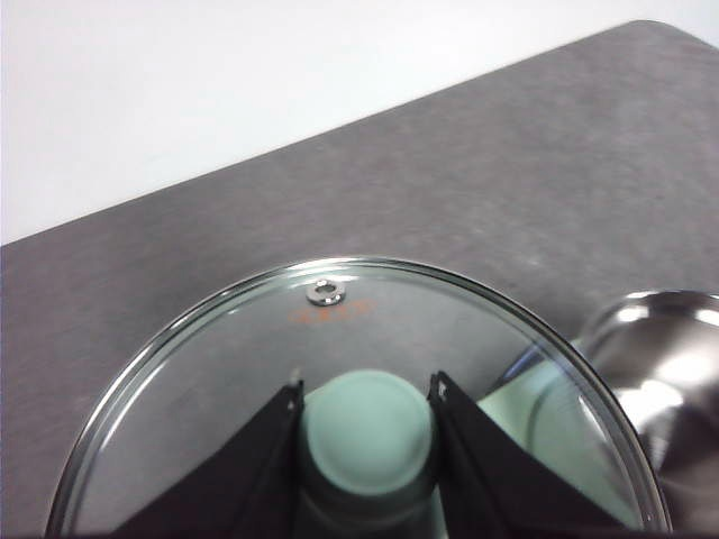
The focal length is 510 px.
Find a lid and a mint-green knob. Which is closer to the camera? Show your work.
Lid: pixel (316, 320), depth ≈ 16.4 cm
Mint-green knob: pixel (367, 423), depth ≈ 10.3 cm
Depths: 10.3 < 16.4
Answer: mint-green knob
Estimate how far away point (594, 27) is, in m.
0.789
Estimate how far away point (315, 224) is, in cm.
51.9
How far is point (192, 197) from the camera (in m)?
0.536
